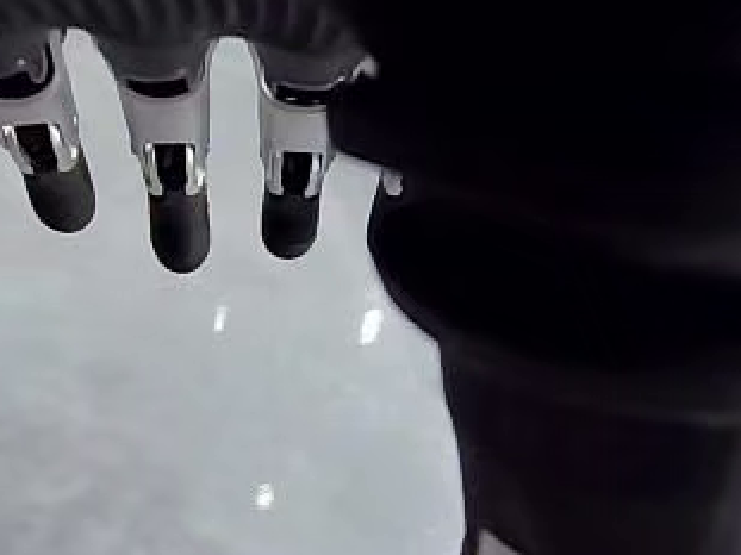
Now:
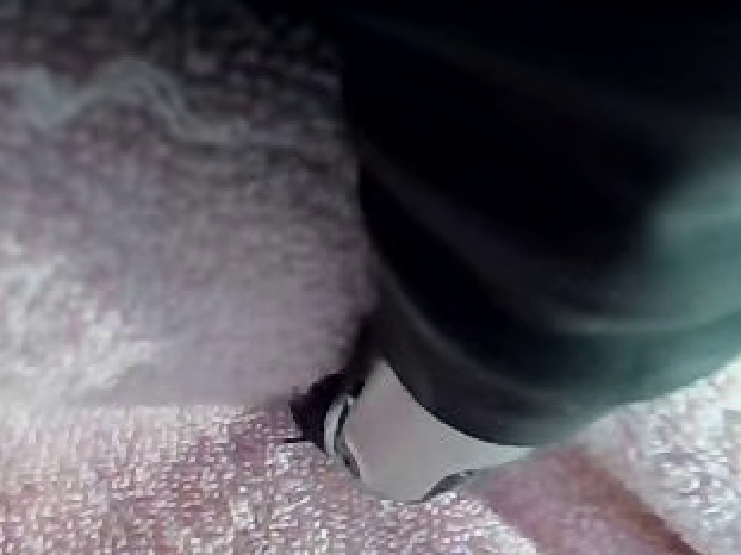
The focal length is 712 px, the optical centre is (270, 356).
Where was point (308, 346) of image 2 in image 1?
out of view
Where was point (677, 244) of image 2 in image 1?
moved
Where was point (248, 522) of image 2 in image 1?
out of view
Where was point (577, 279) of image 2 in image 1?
on the gripper
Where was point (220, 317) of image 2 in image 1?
out of view
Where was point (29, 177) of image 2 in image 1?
out of view
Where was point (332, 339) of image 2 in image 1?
out of view
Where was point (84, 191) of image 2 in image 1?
out of view
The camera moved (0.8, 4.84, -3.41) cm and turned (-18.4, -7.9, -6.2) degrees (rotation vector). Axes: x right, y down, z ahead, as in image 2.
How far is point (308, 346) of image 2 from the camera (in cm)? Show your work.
Same point in image 1: out of view, so can't triangulate
Depth ≈ 10.6 cm
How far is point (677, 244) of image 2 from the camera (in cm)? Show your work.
Same point in image 1: it moved, so can't triangulate
Depth ≈ 6.2 cm
